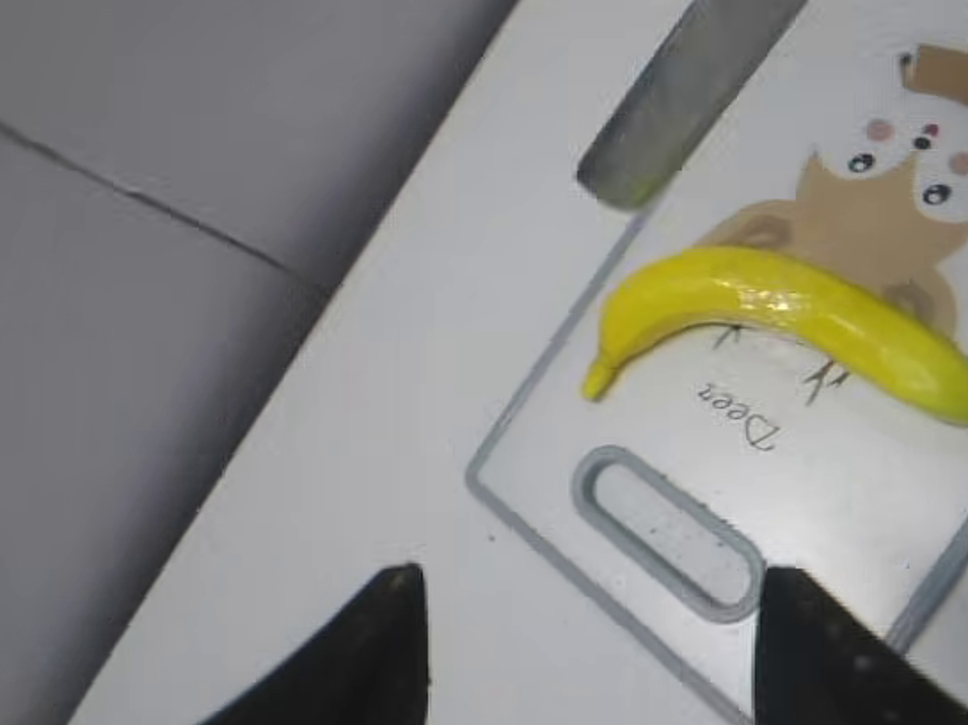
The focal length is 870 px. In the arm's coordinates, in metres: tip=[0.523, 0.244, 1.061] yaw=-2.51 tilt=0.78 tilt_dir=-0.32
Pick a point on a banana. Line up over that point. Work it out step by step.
Banana: pixel (732, 285)
Where the gripper would land: (924, 634)
Gap right in the picture ~ -0.062 m
Gap up in the picture ~ 0.151 m
Picture right, in the arm's axes = (cos(yaw), sin(yaw)) = (cos(-2.51), sin(-2.51)) = (-0.807, -0.590)
Picture up, in the arm's axes = (-sin(yaw), cos(yaw)) = (0.590, -0.807)
Move = gap right * picture right + gap up * picture up = -0.062 * (-0.807, -0.590) + 0.151 * (0.590, -0.807) = (0.139, -0.085) m
New position = tip + move = (0.523, 0.244) + (0.139, -0.085) = (0.662, 0.159) m
Length of the move = sqrt(0.139**2 + (-0.085)**2) = 0.163 m
Already lined up (within 0.02 m)? 0.163 >= 0.02, so no
